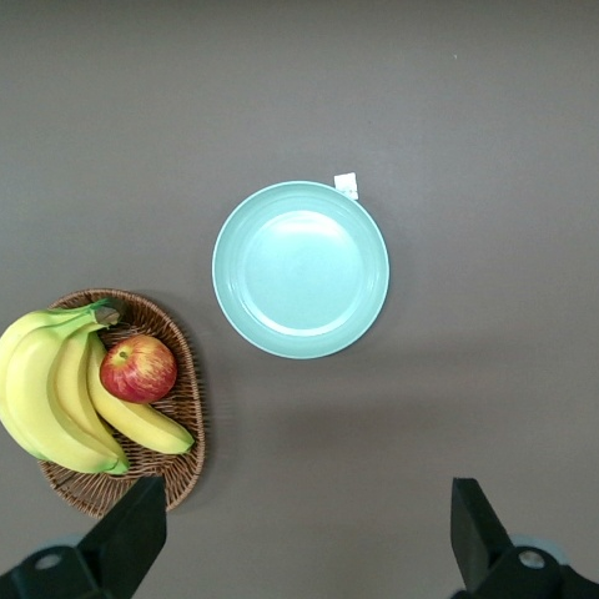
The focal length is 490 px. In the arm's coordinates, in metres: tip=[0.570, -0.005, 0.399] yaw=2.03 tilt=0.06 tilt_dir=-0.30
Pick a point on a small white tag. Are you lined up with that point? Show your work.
Small white tag: pixel (347, 186)
Going straight down, the gripper lands at: (347, 312)
Error right in the picture ≈ 0.004 m
Error up in the picture ≈ 0.143 m
Picture right, in the arm's axes = (cos(yaw), sin(yaw)) = (cos(2.03), sin(2.03)) = (-0.443, 0.896)
Picture up, in the arm's axes = (-sin(yaw), cos(yaw)) = (-0.896, -0.443)
Move = error right × picture right + error up × picture up = 0.004 × (-0.443, 0.896) + 0.143 × (-0.896, -0.443) = (-0.130, -0.060) m
Target = tip + move = (0.570, -0.005) + (-0.130, -0.060) = (0.440, -0.065) m
Length of the move = √((-0.130)² + (-0.060)²) = 0.143 m
Lined up (within 0.02 m)? 0.143 ≥ 0.02, so no
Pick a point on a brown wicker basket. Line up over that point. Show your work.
Brown wicker basket: pixel (181, 417)
Going straight down, the gripper lands at: (347, 312)
Error right in the picture ≈ -0.198 m
Error up in the picture ≈ -0.120 m
Picture right, in the arm's axes = (cos(yaw), sin(yaw)) = (cos(2.03), sin(2.03)) = (-0.443, 0.896)
Picture up, in the arm's axes = (-sin(yaw), cos(yaw)) = (-0.896, -0.443)
Move = error right × picture right + error up × picture up = -0.198 × (-0.443, 0.896) + (-0.120) × (-0.896, -0.443) = (0.195, -0.124) m
Target = tip + move = (0.570, -0.005) + (0.195, -0.124) = (0.765, -0.129) m
Length of the move = √(0.195² + (-0.124)²) = 0.231 m
Lined up already (within 0.02 m)? 0.231 ≥ 0.02, so no
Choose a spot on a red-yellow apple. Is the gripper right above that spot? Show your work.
Red-yellow apple: pixel (139, 368)
Going straight down, the gripper lands at: (347, 312)
Error right in the picture ≈ -0.219 m
Error up in the picture ≈ -0.047 m
Picture right, in the arm's axes = (cos(yaw), sin(yaw)) = (cos(2.03), sin(2.03)) = (-0.443, 0.896)
Picture up, in the arm's axes = (-sin(yaw), cos(yaw)) = (-0.896, -0.443)
Move = error right × picture right + error up × picture up = -0.219 × (-0.443, 0.896) + (-0.047) × (-0.896, -0.443) = (0.139, -0.175) m
Target = tip + move = (0.570, -0.005) + (0.139, -0.175) = (0.709, -0.180) m
Length of the move = √(0.139² + (-0.175)²) = 0.223 m
Lined up (within 0.02 m)? 0.223 ≥ 0.02, so no
